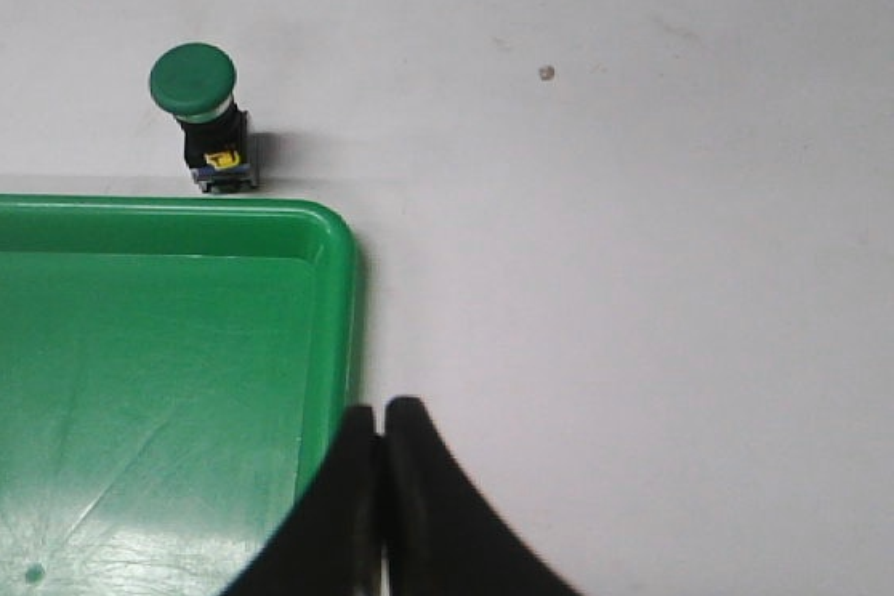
The vertical component of the green cap's offset from the gripper axis, in the wrist image, is 2.0cm up.
Centering the tool tip on the green cap calls for a sideways translation of 8.4cm left.
The axial distance from the jaws to the green cap is 25.3cm.
